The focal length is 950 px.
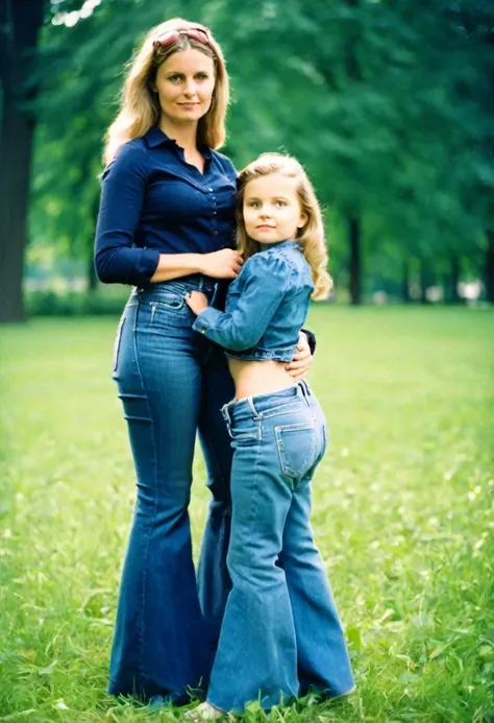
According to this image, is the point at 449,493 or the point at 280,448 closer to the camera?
the point at 280,448

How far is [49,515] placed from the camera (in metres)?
5.96

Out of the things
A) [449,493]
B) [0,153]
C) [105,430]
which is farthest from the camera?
[0,153]

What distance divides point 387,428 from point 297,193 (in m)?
6.21

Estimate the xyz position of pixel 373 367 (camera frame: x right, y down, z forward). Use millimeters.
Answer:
(1879, 93, 14078)

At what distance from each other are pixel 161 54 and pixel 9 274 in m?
18.5

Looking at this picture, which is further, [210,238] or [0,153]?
[0,153]

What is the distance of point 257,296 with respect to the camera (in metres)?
2.89

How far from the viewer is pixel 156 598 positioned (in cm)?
316

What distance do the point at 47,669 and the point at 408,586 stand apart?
5.75 ft

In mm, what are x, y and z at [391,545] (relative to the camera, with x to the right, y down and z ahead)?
(792, 1007, 5207)

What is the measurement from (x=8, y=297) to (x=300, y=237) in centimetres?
1910

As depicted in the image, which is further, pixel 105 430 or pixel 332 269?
pixel 332 269

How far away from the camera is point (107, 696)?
333 centimetres

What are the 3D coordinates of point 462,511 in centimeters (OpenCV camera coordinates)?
(132, 92, 583)

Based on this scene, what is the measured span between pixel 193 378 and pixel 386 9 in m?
22.9

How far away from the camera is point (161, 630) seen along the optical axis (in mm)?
3164

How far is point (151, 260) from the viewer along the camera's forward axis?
2973 millimetres

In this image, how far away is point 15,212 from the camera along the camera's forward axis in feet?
69.0

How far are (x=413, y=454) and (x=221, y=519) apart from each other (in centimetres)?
469

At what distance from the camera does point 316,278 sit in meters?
3.15

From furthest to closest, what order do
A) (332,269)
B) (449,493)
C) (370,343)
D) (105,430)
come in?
(332,269) > (370,343) > (105,430) > (449,493)

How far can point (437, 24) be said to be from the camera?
75.6 feet
